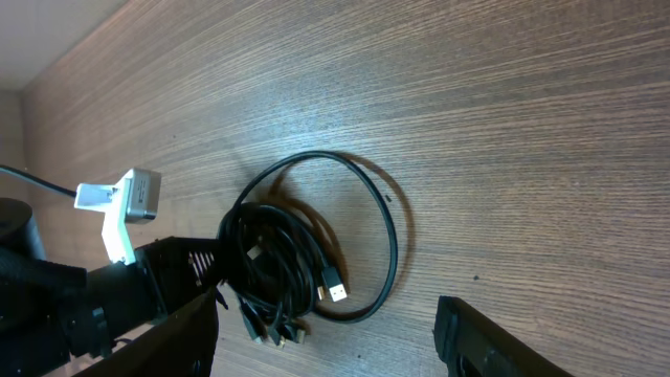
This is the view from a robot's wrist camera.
**Question:** which is deeper the spot at (366, 352) or the spot at (532, 169)
**Answer:** the spot at (366, 352)

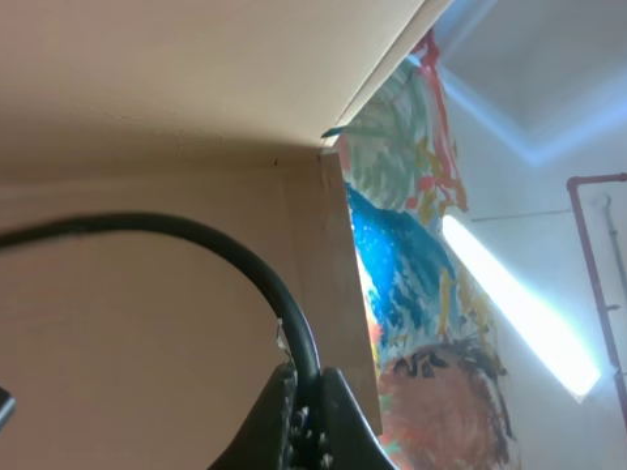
**Question:** which is deeper the spot at (537, 59) or the spot at (71, 171)
**Answer:** the spot at (537, 59)

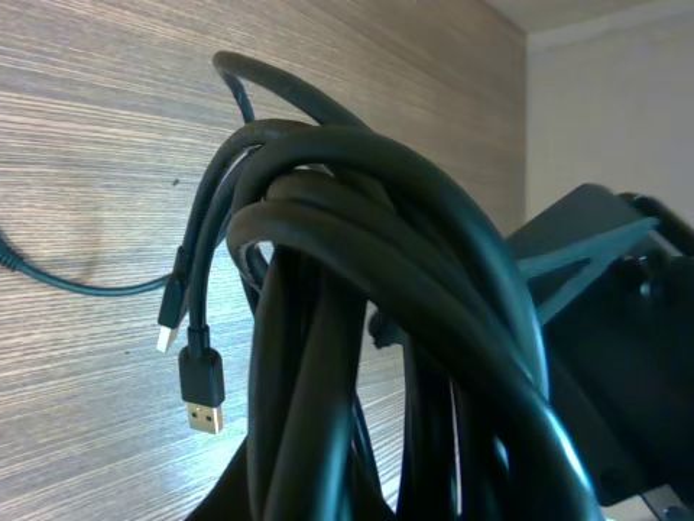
**Question:** which is deeper the spot at (139, 23) or the spot at (292, 68)
**Answer:** the spot at (292, 68)

